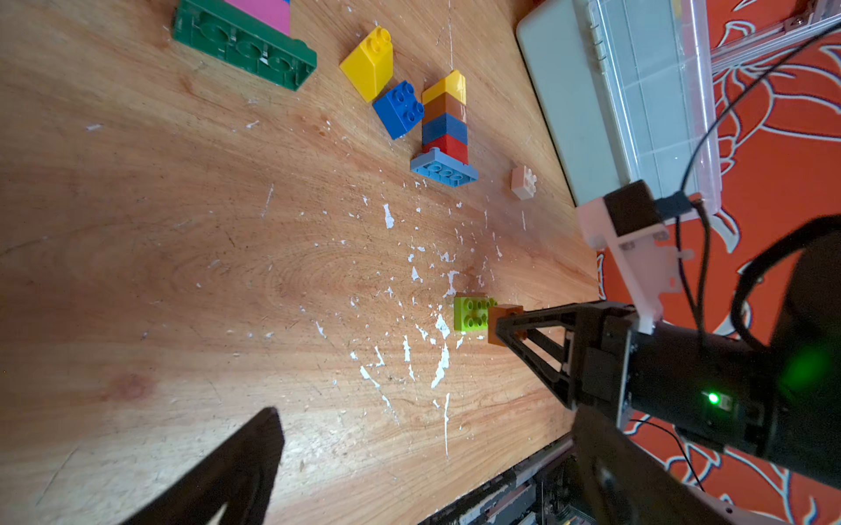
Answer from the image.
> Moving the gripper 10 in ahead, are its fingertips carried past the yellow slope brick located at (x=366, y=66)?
Yep
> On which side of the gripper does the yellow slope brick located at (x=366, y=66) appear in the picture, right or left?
Left
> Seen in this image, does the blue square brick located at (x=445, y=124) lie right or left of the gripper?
Right
